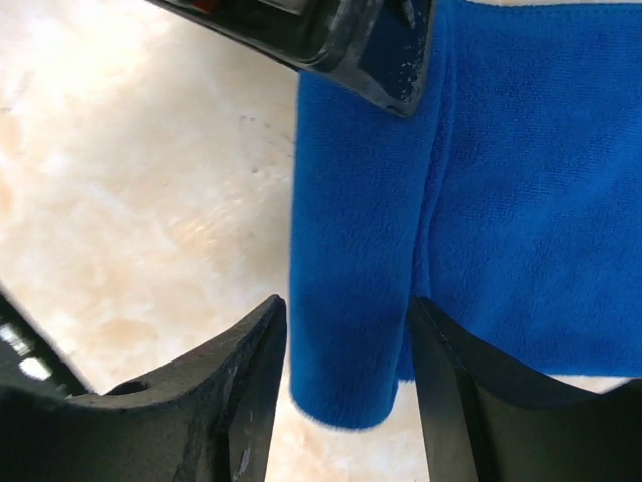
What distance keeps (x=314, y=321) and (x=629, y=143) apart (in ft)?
0.475

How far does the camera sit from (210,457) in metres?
0.072

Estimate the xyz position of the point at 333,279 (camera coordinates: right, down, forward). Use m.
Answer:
(0.005, 0.014, 0.158)

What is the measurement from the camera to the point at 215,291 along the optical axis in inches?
7.62

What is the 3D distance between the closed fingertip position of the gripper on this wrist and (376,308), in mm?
16

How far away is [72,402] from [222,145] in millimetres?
149

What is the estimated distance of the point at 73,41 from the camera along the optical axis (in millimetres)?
176

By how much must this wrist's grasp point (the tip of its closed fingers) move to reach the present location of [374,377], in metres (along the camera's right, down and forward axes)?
(0.010, 0.030, 0.014)

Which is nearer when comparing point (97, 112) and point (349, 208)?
point (349, 208)

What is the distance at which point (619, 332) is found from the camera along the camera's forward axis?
0.177 m

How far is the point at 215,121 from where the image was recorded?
0.180 meters

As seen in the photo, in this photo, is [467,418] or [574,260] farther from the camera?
[574,260]

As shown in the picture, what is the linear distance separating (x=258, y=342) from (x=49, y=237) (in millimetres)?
132

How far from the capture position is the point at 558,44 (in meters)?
0.160

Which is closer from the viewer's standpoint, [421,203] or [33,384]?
[421,203]

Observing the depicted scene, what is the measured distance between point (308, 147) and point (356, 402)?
96 millimetres

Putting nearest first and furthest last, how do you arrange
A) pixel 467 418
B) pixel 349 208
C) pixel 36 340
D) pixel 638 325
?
pixel 467 418 → pixel 349 208 → pixel 638 325 → pixel 36 340

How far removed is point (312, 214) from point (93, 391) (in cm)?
13.4

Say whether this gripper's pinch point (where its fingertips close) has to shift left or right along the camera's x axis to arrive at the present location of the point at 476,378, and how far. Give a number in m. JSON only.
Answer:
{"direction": "right", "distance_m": 0.018}

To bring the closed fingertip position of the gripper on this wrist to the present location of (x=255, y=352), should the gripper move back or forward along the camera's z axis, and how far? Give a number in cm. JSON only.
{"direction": "back", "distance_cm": 4.6}

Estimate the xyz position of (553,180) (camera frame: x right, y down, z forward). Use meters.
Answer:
(0.094, -0.025, 0.167)

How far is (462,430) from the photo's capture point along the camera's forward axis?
7.5 cm

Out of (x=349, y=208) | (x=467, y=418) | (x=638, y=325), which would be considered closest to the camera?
(x=467, y=418)

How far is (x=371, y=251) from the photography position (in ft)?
0.515

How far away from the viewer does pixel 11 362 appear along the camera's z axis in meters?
0.199

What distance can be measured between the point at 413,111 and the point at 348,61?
7.6 centimetres

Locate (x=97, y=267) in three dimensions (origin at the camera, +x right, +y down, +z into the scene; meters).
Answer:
(-0.094, 0.011, 0.192)
